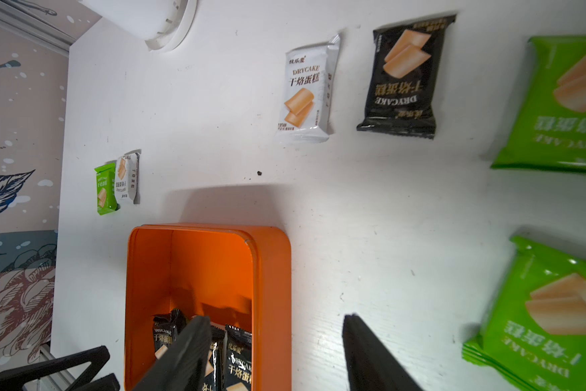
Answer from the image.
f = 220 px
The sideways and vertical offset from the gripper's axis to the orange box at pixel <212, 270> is 75 mm left and 104 mm down.
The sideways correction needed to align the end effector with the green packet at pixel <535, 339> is 144 mm right.
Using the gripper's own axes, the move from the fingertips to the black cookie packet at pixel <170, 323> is 119 mm left, 143 mm down and 104 mm forward.
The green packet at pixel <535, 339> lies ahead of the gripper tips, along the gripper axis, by 17 mm.
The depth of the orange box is 268 mm.
